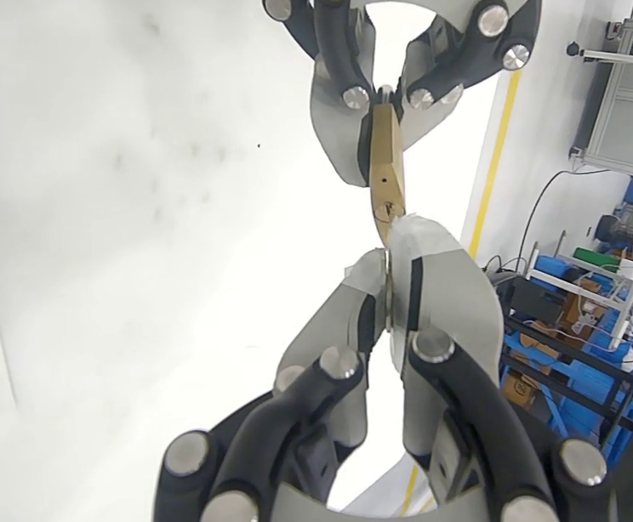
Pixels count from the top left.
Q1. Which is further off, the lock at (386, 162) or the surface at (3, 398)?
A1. The surface at (3, 398).

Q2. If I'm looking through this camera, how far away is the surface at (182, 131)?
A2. 22.2 cm.

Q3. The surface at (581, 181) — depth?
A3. 332.8 cm.

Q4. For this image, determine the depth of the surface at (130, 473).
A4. 29.4 cm.

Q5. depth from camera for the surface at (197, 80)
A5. 21.7 cm.

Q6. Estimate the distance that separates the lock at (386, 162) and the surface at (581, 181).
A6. 402.6 cm.

